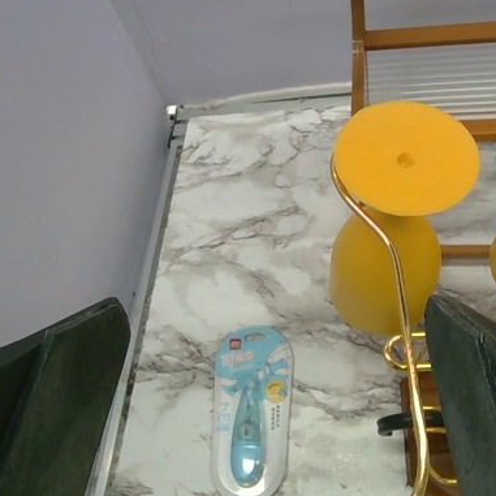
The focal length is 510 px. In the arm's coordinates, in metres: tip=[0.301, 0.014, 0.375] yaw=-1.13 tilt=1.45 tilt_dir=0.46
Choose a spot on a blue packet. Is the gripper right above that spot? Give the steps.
Blue packet: at (248, 412)
Where the gripper would land: (350, 482)
Offset right in the image ~ -0.094 m
Offset up in the image ~ 0.063 m
Image right, in the arm's axes = (cos(yaw), sin(yaw)) = (cos(-1.13), sin(-1.13)) = (0.427, -0.904)
Image up, in the arm's axes = (-sin(yaw), cos(yaw)) = (0.904, 0.427)
Move = offset right * image right + offset up * image up = -0.094 * (0.427, -0.904) + 0.063 * (0.904, 0.427) = (0.017, 0.112) m
Goal = tip + move = (0.301, 0.014) + (0.017, 0.112) = (0.318, 0.126) m
Length of the move = sqrt(0.017**2 + 0.112**2) = 0.113 m
Lined up (within 0.02 m)? 0.113 >= 0.02, so no
